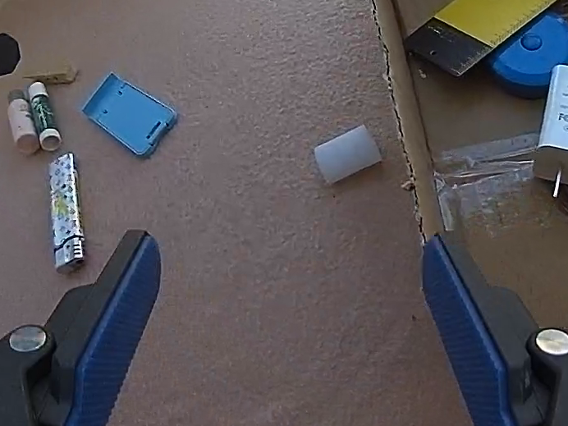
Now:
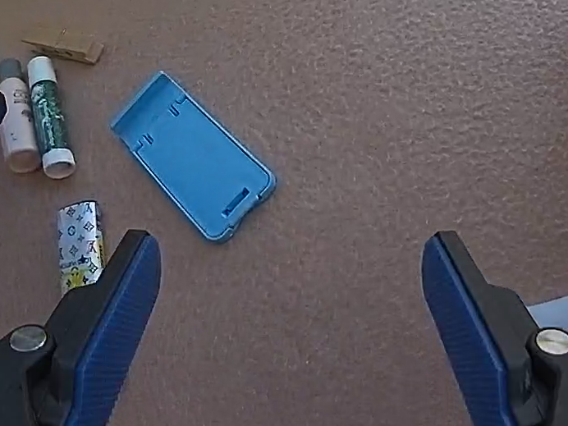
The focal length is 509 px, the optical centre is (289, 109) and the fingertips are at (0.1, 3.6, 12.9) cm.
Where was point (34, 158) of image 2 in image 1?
[34, 141]
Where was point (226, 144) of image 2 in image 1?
[149, 102]
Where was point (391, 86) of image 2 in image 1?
[242, 49]
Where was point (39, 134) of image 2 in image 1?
[37, 124]
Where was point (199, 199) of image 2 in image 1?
[133, 135]
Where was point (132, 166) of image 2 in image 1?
[94, 129]
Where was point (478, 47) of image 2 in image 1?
[295, 15]
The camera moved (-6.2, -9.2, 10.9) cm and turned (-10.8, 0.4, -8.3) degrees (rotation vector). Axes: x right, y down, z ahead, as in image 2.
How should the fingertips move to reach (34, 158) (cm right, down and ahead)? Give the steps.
In image 1: (34, 141)
Lens distortion: large, but it mostly cancels out here
With the camera's turn undone = (34, 141) rotated by (10.8, -0.4, 8.3) degrees = (31, 7)
Disparity in y = 7 - 158 = -151 px
Pixels from centre = 7 - 109 = -102 px
Depth = (focal length * move down - pixels from centre * move ahead) / disparity = (509 * (-9.2) - (-102) * 10.9) / (-151) = (-4682.8 - (-1111.8)) / (-151) = -3571 / (-151) = 23.6 cm
Right of the camera ≈ -13.0 cm
Down from the camera ≈ 2.5 cm
From the fingertips = (right, down, depth) - fingertips = (-13.0, 2.5, 23.6) - (0.1, 3.6, 12.9) = (-13.1, -1.1, 10.7) cm
If I closed now, would that point be between the fingertips? no
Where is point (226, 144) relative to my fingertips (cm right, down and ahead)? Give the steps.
In image 1: (149, 102)
Lens distortion: small
With the camera's turn undone = (149, 102) rotated by (10.8, -0.4, 8.3) degrees = (151, -16)
Disparity in y = -16 - 144 = -160 px
Pixels from centre = -16 - 109 = -125 px
Depth = (focal length * move down - pixels from centre * move ahead) / disparity = (509 * (-9.2) - (-125) * 10.9) / (-160) = (-4682.8 - (-1362.5)) / (-160) = -3320.3 / (-160) = 20.8 cm
Right of the camera = (x - centre x) * depth / focal length = (226 - 289) * 20.8 / 509 = -2.6 cm
Down from the camera = (y - centre y) * depth / focal length = (144 - 109) * 20.8 / 509 = 1.4 cm
From the fingertips = (right, down, depth) - fingertips = (-2.6, 1.4, 20.8) - (0.1, 3.6, 12.9) = (-2.7, -2.2, 7.9) cm
If I closed now, would that point be between the fingertips? no
